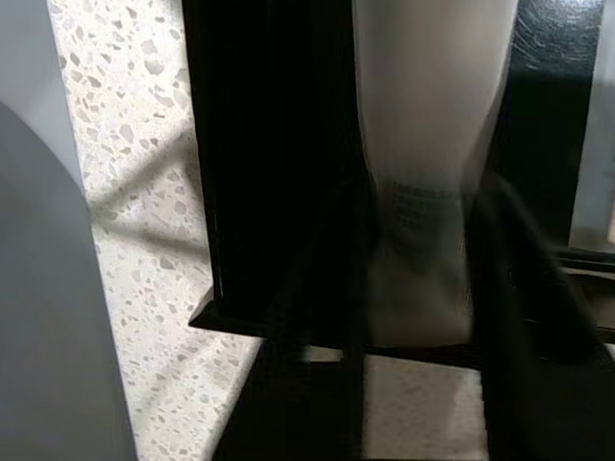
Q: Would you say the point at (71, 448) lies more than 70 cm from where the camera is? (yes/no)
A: Yes
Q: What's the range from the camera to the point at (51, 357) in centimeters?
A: Approx. 115.2 cm
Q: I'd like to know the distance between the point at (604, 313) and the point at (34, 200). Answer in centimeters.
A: Approx. 96.5 cm
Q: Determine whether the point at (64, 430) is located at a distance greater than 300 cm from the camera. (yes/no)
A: No
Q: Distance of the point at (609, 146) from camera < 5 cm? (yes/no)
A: No
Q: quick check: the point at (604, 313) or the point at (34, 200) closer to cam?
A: The point at (604, 313)
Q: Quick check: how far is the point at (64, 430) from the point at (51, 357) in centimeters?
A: Approx. 19.8 cm
